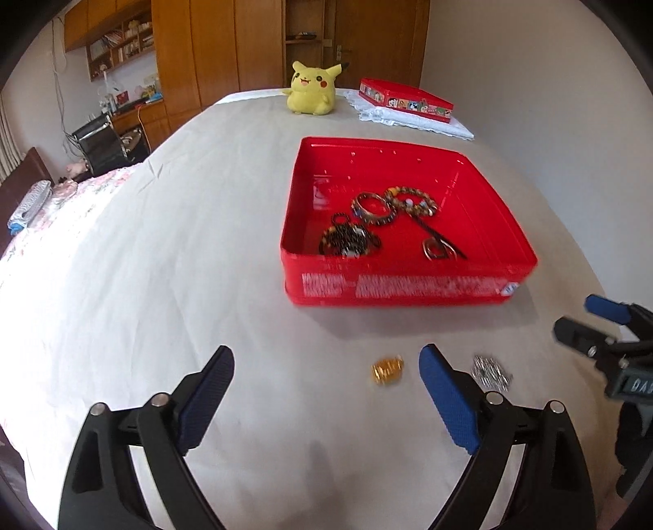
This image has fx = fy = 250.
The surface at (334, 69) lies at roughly 470 mm from the camera.
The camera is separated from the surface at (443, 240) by 283 mm.
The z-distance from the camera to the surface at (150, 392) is 162 mm.
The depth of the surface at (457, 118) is 1430 mm.
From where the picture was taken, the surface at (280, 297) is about 230 mm away.
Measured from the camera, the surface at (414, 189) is 333 mm away.
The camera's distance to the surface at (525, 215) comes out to 353 mm.
